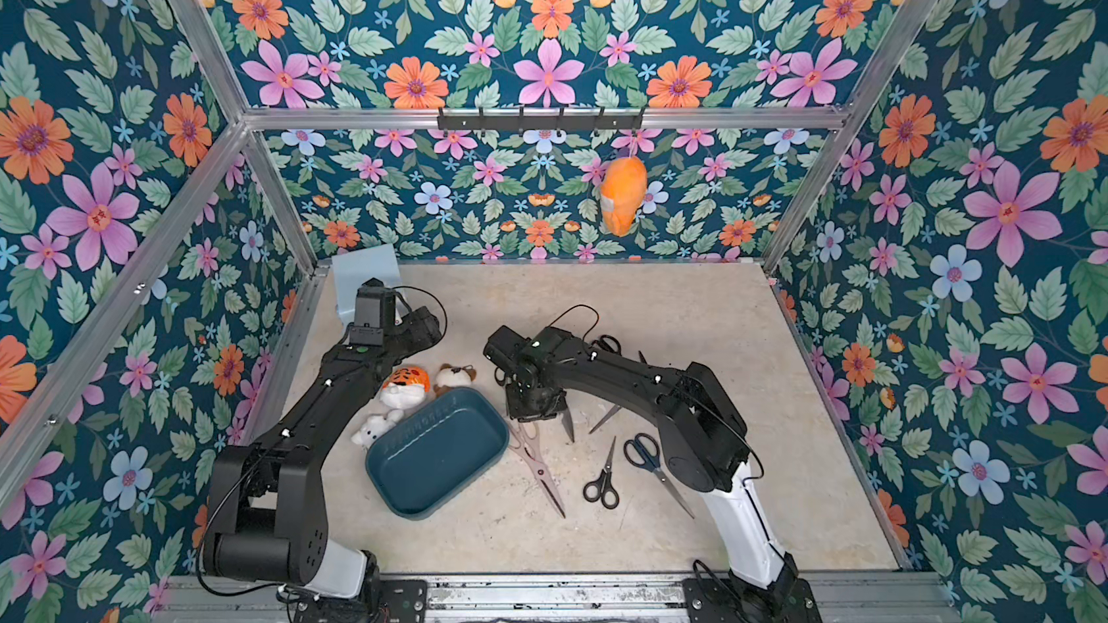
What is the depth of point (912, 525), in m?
0.829
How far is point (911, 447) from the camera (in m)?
0.840
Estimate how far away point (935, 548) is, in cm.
78.5
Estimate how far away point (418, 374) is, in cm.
96.1
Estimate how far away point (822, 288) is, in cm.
106.5
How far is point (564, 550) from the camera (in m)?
0.811
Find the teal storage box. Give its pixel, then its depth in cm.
(424, 460), 90.8 cm
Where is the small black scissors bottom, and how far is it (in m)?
(604, 488), 0.866 m
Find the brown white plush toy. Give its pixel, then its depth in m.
(449, 377), 0.985 m
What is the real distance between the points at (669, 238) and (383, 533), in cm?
91.7
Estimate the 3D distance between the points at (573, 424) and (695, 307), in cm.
43.5
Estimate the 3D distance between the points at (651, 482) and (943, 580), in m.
0.469
